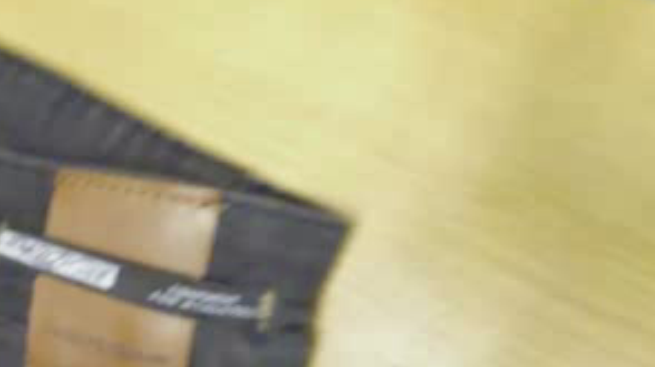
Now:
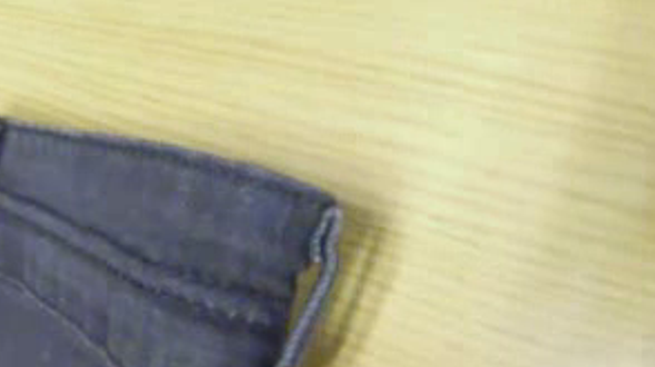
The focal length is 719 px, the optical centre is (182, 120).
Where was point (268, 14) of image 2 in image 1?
out of view
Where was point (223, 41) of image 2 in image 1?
out of view
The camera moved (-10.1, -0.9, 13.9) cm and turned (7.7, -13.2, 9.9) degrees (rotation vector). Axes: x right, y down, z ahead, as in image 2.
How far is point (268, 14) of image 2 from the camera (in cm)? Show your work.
Match in image 1: out of view, so can't triangulate
Depth by eye: about 19.1 cm
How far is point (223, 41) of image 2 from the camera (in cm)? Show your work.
Match in image 1: out of view, so can't triangulate
Depth by eye: about 19.9 cm
